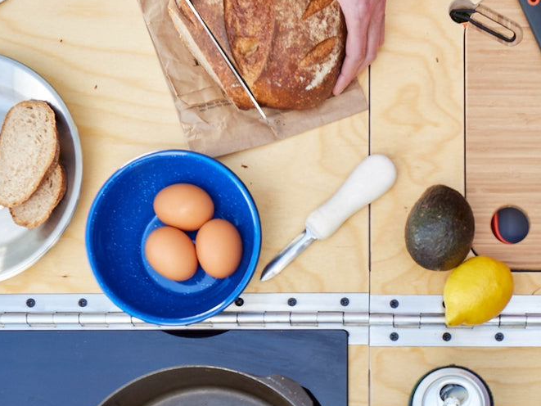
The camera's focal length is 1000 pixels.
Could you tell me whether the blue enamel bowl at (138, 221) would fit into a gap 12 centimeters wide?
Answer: no
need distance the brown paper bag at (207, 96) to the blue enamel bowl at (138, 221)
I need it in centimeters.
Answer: 12.8 centimeters
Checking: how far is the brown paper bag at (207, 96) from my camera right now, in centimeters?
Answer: 90.0 centimeters
